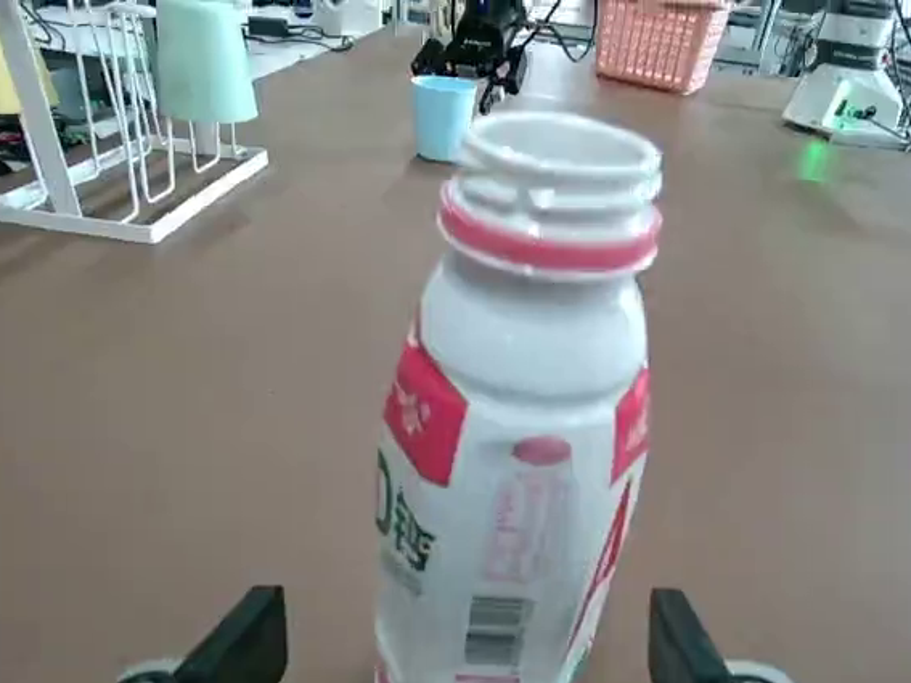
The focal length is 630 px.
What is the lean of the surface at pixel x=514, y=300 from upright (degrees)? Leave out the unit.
17
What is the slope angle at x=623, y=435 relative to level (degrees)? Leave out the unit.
77
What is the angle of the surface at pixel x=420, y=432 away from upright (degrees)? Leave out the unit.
10
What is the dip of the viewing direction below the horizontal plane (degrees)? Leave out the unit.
32
